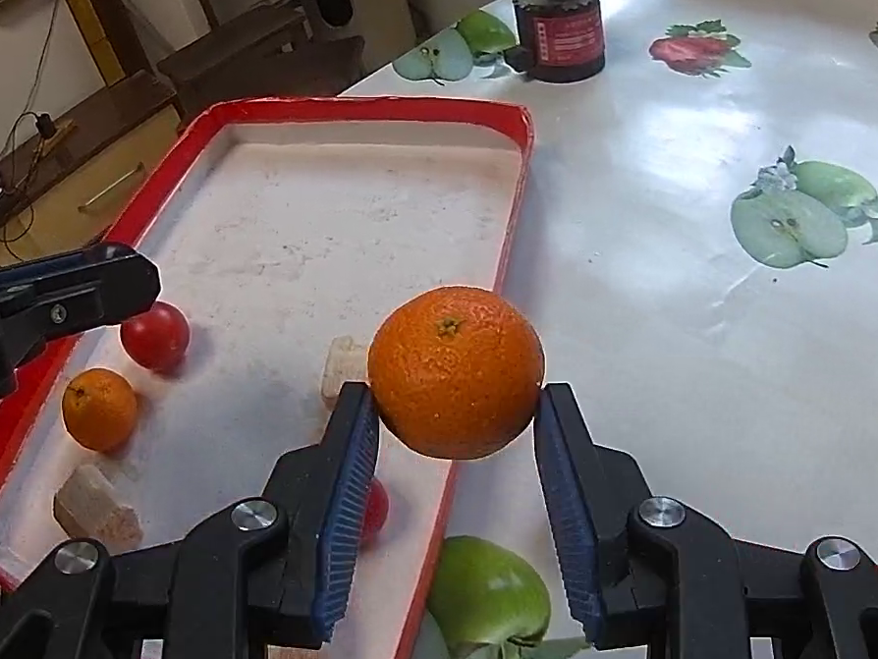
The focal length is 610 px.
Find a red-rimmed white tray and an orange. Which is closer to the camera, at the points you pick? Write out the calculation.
Red-rimmed white tray: at (291, 221), depth ≈ 31.5 cm
Orange: at (455, 367), depth ≈ 11.2 cm
Comparison: 11.2 < 31.5
Answer: orange
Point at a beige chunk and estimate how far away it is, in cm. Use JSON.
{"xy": [89, 510], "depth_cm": 17.5}
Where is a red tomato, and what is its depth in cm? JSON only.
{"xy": [154, 337], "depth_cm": 24.1}
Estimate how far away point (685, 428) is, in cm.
20.1
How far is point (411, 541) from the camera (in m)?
0.189
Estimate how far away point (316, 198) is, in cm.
32.5
